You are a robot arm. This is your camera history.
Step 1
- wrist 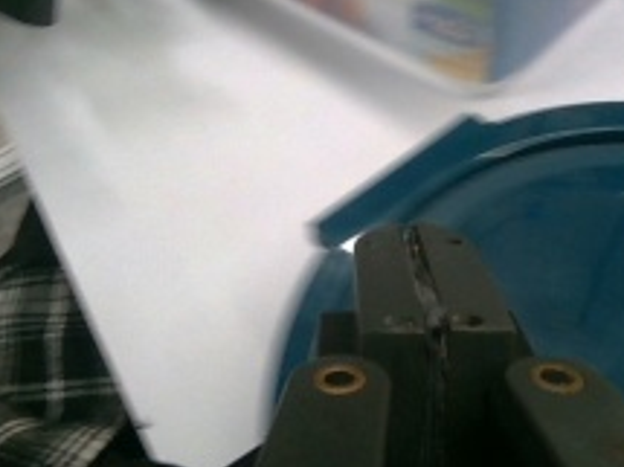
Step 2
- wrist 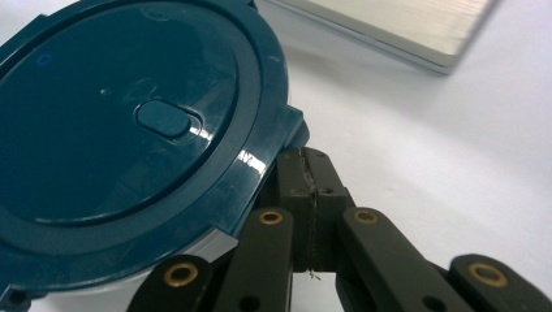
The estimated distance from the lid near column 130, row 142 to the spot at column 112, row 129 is 0.5 in.
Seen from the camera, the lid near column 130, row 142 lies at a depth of 4.1 in.
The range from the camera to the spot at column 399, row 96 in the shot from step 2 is 7.2 in.
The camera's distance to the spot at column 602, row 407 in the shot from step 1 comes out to 2.5 in.
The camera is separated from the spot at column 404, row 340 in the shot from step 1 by 3.1 in.
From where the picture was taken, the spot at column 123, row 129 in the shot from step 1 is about 10.9 in away.
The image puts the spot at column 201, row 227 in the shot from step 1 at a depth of 9.4 in.
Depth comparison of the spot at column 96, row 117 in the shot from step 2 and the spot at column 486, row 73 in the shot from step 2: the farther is the spot at column 486, row 73 in the shot from step 2.
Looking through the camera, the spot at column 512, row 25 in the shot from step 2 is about 7.8 in away.
